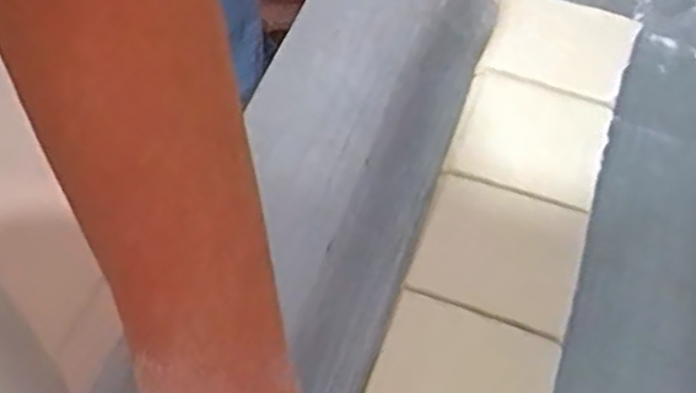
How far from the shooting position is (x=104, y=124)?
0.299 meters

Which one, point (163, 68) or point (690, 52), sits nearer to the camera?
point (163, 68)

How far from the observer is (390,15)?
542 millimetres

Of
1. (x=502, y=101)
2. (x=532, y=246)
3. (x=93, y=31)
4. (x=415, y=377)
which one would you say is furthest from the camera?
(x=502, y=101)

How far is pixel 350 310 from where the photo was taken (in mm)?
410

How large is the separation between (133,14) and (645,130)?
330 millimetres

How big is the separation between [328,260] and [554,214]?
0.411 feet

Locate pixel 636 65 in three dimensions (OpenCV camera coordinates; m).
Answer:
(0.186, -0.085, 0.529)

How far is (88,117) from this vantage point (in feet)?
0.986

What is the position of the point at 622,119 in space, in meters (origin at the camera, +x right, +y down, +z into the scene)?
(0.166, -0.046, 0.495)

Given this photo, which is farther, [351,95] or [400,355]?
[351,95]

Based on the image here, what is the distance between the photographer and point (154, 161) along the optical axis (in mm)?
291

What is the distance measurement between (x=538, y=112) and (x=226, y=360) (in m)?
0.269

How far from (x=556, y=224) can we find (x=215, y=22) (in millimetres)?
223

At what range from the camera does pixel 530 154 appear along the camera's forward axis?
46.3cm

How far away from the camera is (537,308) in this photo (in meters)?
0.404

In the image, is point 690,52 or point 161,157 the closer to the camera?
point 161,157

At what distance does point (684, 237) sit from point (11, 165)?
59.82 inches

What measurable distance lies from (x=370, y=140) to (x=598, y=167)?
131 mm

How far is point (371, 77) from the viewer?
0.509 meters

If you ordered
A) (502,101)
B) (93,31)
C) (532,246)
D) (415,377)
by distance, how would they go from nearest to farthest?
(93,31) < (415,377) < (532,246) < (502,101)

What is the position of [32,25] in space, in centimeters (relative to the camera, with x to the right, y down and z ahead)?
(-11.7, -6.3, 29.6)

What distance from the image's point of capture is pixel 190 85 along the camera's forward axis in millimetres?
298
